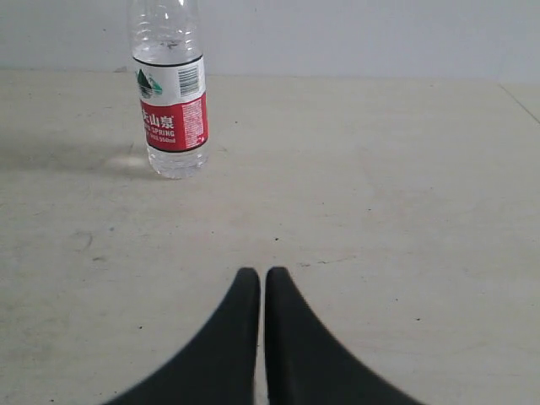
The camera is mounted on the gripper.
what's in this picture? a clear plastic bottle with a red and white label stands on a pale, lightly marked surface, with dark gripper fingers at the bottom of the view.
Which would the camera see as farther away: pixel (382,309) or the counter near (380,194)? the counter near (380,194)
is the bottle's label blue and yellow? no, it's red and white
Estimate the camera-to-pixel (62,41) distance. approx. 25.1 in
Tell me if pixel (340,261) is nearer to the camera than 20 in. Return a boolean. true
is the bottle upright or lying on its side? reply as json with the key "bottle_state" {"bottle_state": "upright"}
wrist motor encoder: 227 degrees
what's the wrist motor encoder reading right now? the wrist motor encoder reads 227 degrees.
